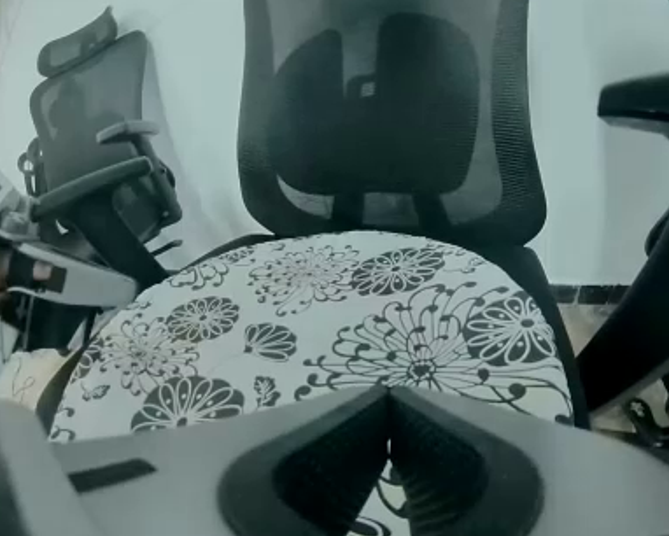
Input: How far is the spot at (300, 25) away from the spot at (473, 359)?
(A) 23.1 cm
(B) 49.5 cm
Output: B
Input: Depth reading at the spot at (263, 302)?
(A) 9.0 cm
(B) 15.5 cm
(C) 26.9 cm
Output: C
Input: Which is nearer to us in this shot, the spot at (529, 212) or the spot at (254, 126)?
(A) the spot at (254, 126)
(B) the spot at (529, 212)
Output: B
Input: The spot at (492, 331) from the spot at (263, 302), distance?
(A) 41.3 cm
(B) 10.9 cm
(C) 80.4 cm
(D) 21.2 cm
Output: D
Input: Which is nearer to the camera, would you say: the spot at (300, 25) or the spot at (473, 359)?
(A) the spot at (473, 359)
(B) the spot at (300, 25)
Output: A
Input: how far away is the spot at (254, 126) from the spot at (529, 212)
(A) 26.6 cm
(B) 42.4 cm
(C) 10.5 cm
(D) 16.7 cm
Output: B
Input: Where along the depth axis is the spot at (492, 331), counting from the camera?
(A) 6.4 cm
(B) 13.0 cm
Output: B
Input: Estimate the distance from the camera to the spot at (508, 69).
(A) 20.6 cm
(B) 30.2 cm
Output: A
